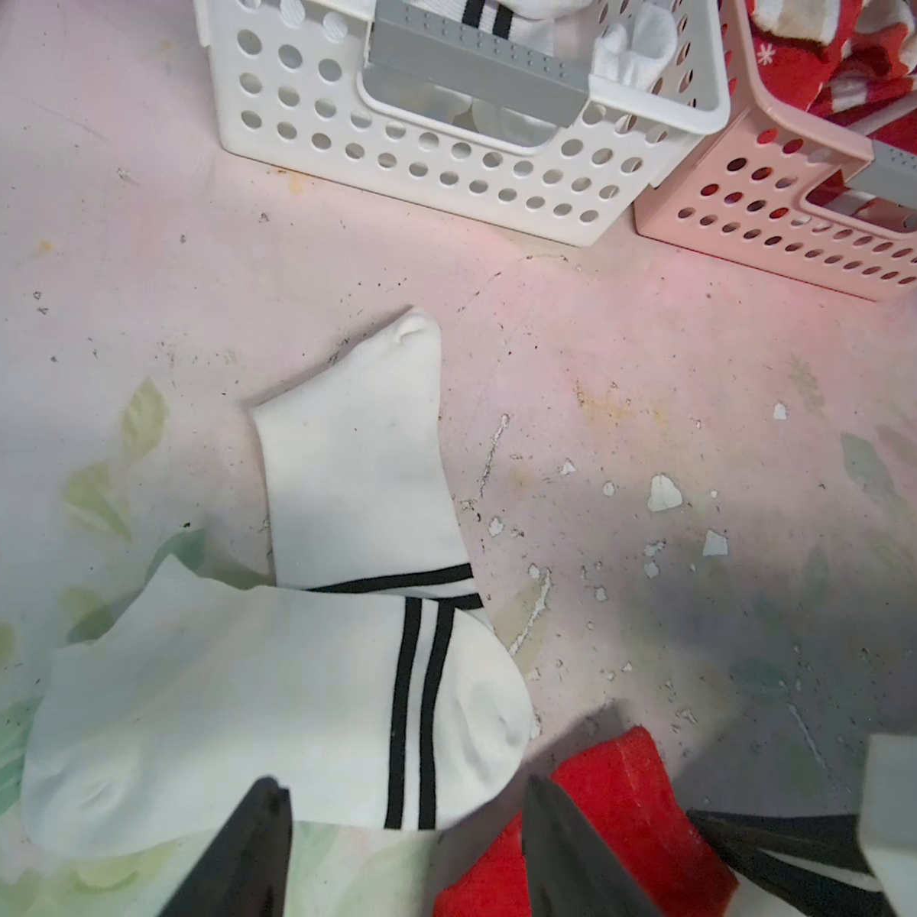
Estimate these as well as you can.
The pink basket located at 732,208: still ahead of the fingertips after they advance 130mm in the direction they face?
Yes.
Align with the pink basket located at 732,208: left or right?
right
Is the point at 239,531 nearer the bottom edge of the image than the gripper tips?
No.
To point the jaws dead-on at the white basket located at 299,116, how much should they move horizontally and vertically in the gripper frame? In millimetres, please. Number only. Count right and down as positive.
(-45, -122)
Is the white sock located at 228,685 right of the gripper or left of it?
left
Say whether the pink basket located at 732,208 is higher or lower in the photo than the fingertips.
Higher.
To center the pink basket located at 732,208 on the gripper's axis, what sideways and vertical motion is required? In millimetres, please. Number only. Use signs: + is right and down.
(168, -90)
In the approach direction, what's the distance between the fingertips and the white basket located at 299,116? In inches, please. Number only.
7.6
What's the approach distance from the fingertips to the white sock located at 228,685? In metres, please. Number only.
0.071
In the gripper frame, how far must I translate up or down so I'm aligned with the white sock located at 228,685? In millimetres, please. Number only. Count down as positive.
52
